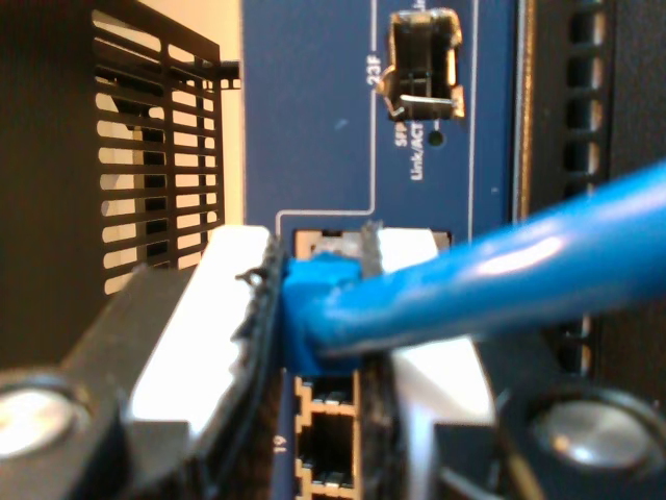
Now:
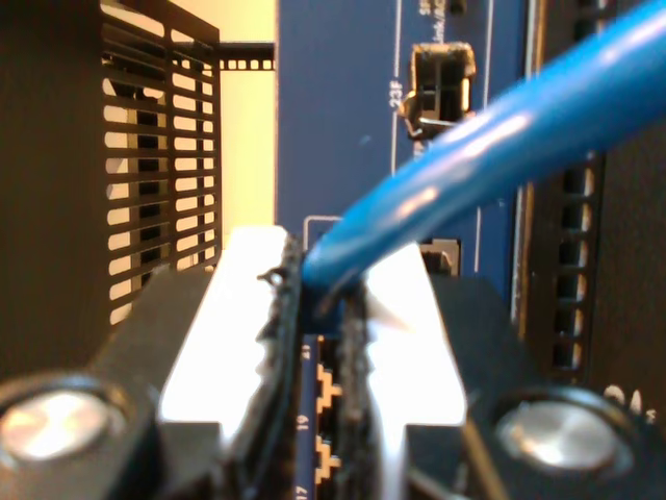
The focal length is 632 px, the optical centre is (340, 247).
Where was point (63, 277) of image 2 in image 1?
[56, 297]
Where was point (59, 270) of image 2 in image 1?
[51, 289]
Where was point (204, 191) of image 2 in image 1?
[206, 207]
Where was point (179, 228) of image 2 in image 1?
[180, 246]
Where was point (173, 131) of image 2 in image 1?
[172, 147]
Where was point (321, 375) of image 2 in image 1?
[299, 390]
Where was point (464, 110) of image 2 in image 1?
[451, 85]
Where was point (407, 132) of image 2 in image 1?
[387, 112]
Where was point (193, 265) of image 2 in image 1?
hidden
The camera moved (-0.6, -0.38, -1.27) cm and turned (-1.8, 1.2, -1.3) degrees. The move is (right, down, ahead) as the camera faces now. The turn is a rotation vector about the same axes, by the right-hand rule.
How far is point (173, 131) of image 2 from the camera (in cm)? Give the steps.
Same point in image 1: (172, 147)
Lens distortion: small
With the camera's turn undone = (172, 147) rotated by (1.8, -1.2, 1.3) degrees = (159, 122)
Disparity in x = 159 - 173 = -14 px
Pixels from centre = 159 - 340 = -181 px
Depth = (focal length * move right - pixels from centre * move ahead) / disparity = (632 * (-0.6) - (-181) * (-1.27)) / (-14) = (-379.2 - 229.87) / (-14) = -609.07 / (-14) = 43.5 cm
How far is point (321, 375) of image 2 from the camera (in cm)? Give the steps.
Same point in image 1: (299, 390)
Lens distortion: small
With the camera's turn undone = (299, 390) rotated by (1.8, -1.2, 1.3) degrees = (283, 368)
Disparity in x = 283 - 321 = -38 px
Pixels from centre = 283 - 340 = -57 px
Depth = (focal length * move right - pixels from centre * move ahead) / disparity = (632 * (-0.6) - (-57) * (-1.27)) / (-38) = (-379.2 - 72.39) / (-38) = -451.59 / (-38) = 11.9 cm
